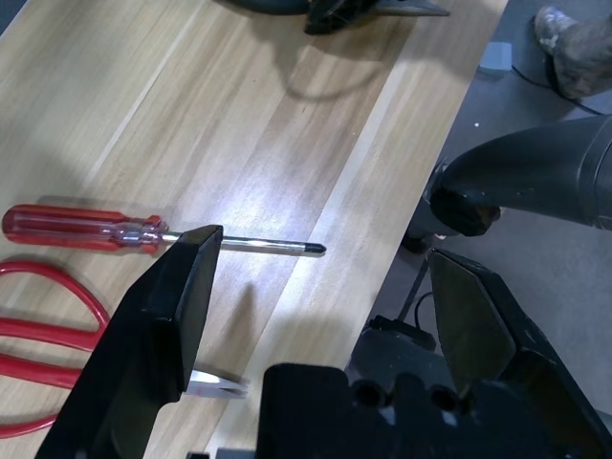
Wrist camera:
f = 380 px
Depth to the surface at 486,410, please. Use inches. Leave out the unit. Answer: 2.4
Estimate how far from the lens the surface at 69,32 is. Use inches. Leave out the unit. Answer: 10.4
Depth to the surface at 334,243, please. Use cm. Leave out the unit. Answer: 22.8
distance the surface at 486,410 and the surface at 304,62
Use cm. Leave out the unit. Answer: 24.2
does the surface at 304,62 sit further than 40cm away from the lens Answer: No.
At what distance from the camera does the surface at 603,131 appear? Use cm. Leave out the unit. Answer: 29.7
